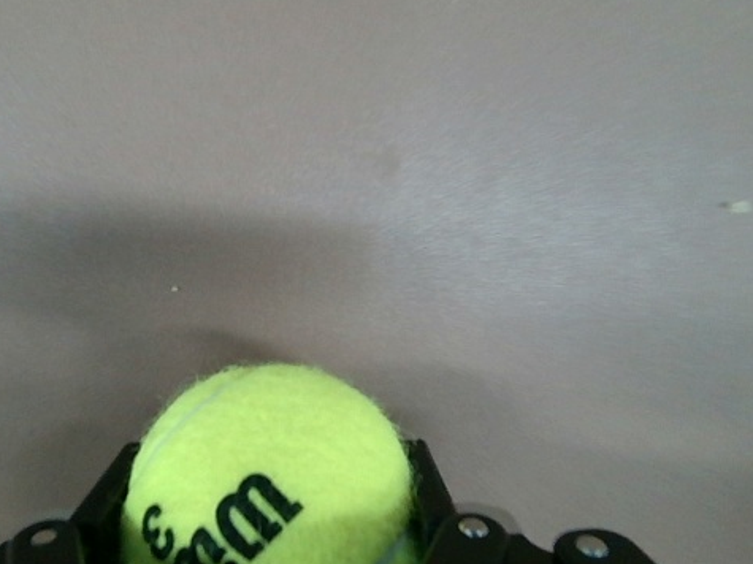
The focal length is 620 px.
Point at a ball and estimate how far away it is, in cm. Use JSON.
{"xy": [268, 510], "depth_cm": 11.9}
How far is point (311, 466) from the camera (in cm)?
12.5
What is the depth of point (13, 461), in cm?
19.9
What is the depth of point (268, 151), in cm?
19.8
